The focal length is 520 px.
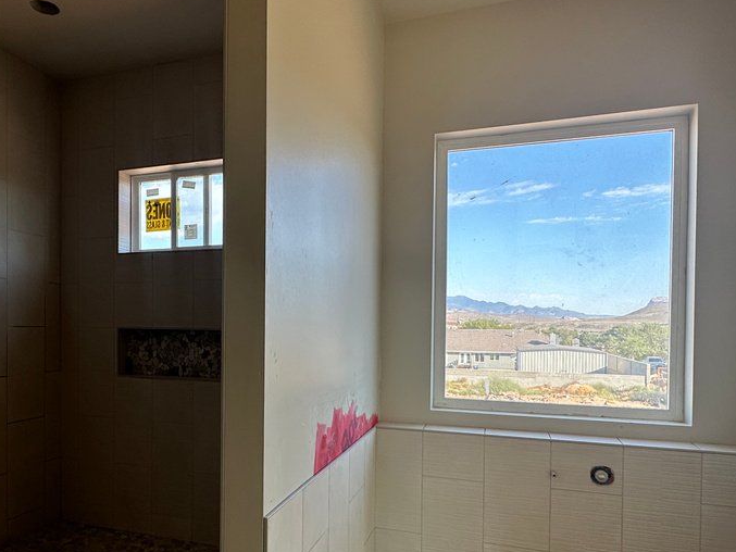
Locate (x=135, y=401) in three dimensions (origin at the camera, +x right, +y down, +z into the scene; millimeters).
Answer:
(-1393, 750, 2865)

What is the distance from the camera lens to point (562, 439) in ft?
7.34

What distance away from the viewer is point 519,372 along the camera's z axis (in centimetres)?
246

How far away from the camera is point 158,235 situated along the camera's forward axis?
9.93 feet

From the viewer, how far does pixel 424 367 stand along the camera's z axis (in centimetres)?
246

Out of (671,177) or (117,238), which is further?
(117,238)

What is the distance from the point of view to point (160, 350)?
2.92 m

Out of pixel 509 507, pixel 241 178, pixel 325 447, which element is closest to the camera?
pixel 241 178

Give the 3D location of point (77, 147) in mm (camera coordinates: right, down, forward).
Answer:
(-1807, -795, 3090)

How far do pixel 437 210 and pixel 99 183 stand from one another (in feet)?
6.65

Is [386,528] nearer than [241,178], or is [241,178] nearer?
[241,178]

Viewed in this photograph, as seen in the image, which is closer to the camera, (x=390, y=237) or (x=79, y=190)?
(x=390, y=237)

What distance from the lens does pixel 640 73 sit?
94.9 inches

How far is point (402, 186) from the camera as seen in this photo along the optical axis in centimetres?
257

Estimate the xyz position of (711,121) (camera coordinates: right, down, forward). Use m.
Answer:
(1.34, -0.60, 2.34)

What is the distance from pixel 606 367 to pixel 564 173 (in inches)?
34.8

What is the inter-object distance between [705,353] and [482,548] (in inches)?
47.6

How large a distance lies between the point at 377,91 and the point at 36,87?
2090mm

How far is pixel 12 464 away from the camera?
8.54ft

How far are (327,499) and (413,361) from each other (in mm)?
949

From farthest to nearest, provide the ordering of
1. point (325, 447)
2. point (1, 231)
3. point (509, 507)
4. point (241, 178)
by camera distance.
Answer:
point (1, 231) > point (509, 507) > point (325, 447) > point (241, 178)

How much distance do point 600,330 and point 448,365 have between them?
666 millimetres

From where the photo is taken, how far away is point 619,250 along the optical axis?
2434mm
